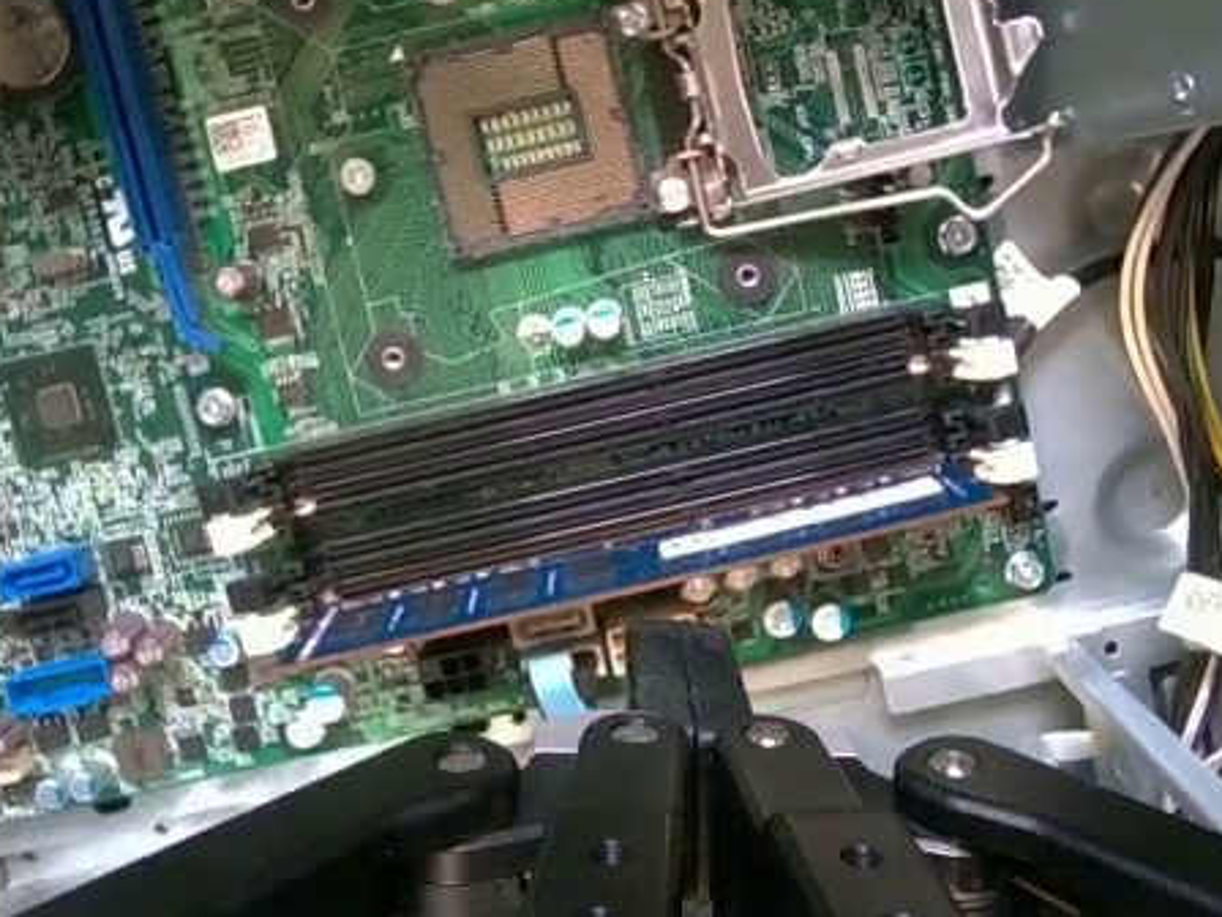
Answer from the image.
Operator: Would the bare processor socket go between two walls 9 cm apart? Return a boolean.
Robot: true
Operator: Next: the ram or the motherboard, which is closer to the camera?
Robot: the ram
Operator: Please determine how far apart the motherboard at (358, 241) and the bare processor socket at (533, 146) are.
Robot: around 4.1 cm
